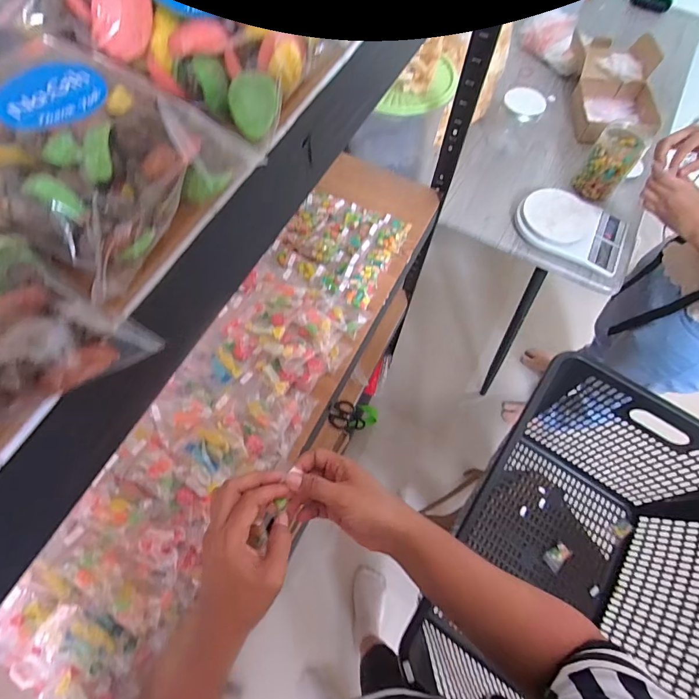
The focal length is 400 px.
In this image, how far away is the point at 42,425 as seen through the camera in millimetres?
114

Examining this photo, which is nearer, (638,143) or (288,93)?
(288,93)

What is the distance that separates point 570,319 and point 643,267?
28.99 inches

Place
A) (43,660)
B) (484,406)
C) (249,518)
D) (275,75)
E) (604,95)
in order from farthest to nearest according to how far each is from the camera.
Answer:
(484,406), (604,95), (43,660), (249,518), (275,75)

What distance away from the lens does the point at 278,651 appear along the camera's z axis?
106.7 cm

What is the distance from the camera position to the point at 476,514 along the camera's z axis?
2.736 feet

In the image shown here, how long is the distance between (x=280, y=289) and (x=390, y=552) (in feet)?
1.272

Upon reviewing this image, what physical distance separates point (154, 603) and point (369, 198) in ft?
2.233

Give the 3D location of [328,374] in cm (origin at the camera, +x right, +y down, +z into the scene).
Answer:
(-3.0, 3.6, 57.0)

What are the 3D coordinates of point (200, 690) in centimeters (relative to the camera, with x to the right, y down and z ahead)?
(-11.4, 26.0, 30.2)

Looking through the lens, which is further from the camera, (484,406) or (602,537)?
(484,406)

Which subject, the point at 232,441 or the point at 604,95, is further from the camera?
the point at 604,95

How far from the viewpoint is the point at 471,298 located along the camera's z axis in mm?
1642

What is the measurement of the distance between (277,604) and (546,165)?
1314mm

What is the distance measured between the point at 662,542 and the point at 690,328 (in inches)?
15.62

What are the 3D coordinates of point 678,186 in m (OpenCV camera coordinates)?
(0.514, -0.254, 0.617)

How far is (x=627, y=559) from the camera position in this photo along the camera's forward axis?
77.4cm

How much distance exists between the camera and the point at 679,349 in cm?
71.8

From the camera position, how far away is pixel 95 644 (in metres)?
0.418

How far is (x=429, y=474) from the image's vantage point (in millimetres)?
1451

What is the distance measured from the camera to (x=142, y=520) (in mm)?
469

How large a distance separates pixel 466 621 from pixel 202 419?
373mm

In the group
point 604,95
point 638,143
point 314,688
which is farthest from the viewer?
point 314,688
